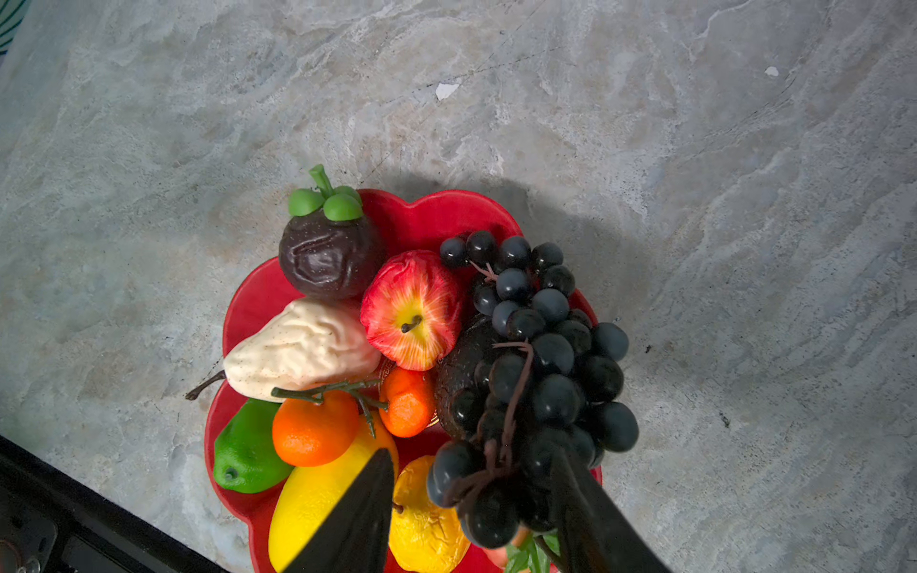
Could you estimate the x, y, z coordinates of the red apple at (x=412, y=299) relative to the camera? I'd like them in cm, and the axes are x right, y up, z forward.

(-3.3, -0.9, 18.1)

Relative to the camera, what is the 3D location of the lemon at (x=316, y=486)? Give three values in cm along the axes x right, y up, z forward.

(-8.7, -10.7, 18.0)

